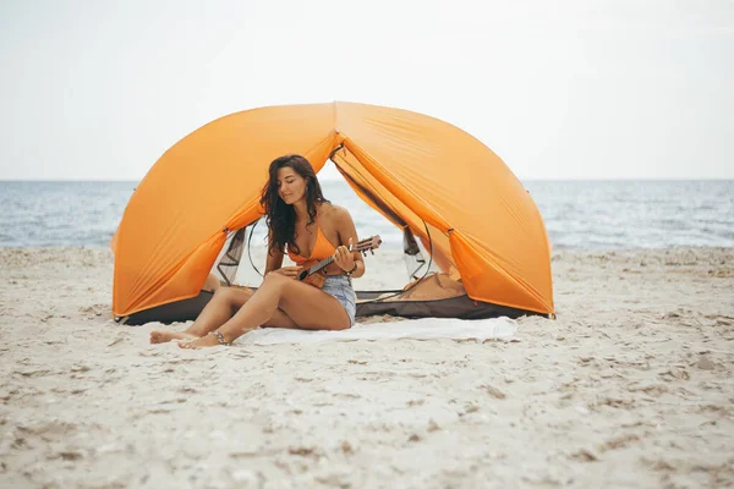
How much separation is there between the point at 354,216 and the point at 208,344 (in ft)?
70.9

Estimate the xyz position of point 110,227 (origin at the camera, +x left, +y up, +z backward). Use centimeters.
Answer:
(826, 53, -1914)

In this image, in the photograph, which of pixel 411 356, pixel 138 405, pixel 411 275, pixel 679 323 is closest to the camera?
pixel 138 405

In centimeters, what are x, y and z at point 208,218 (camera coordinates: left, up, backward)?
(115, 19, -429)

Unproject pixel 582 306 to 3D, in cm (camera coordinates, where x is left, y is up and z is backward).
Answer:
(-194, -56, -534)

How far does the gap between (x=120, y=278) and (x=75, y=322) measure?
0.49 m

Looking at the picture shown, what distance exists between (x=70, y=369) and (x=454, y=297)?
9.04ft

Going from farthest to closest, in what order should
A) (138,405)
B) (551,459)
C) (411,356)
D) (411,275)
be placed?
(411,275) > (411,356) > (138,405) > (551,459)

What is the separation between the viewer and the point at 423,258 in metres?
5.38

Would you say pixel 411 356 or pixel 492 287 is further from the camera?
pixel 492 287

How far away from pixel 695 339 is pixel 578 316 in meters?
1.03

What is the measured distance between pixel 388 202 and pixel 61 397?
3597 mm

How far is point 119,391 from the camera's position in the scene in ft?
8.95

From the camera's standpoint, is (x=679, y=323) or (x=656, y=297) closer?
(x=679, y=323)

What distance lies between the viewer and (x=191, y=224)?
14.2ft

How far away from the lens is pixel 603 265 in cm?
900

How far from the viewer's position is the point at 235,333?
11.9 feet

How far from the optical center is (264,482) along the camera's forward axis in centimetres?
191

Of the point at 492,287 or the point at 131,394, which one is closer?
the point at 131,394

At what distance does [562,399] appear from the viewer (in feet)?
8.81

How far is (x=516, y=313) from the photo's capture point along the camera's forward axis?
4.61 metres

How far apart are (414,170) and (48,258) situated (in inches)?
289

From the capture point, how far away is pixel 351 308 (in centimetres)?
411
